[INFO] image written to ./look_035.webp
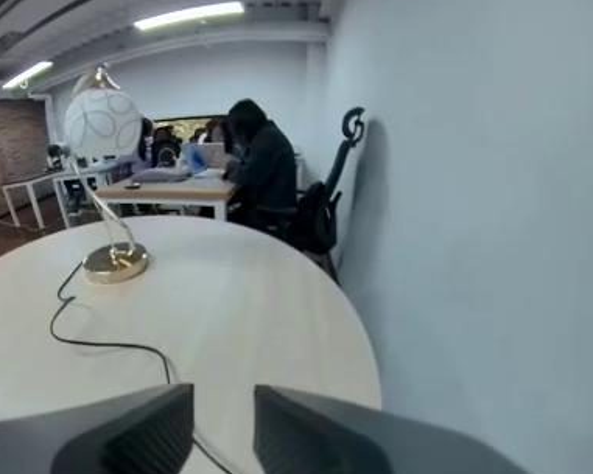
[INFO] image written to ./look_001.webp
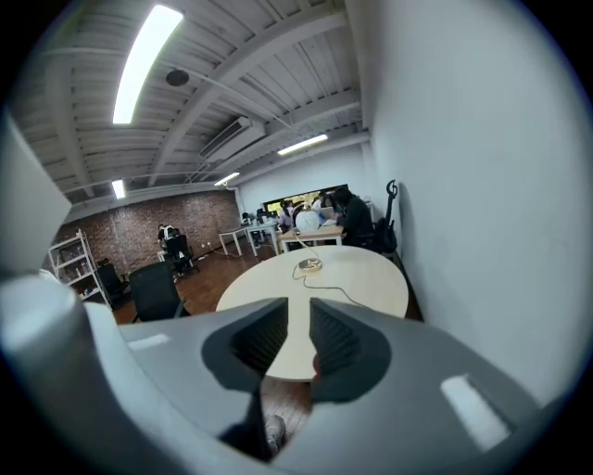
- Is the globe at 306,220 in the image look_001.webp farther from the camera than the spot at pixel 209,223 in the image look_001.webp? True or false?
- False.
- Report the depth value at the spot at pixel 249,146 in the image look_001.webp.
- 2847 mm.
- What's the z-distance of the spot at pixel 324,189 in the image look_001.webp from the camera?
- 4175 mm.
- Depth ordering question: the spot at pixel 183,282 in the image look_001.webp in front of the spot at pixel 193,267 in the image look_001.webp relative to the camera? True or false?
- True.
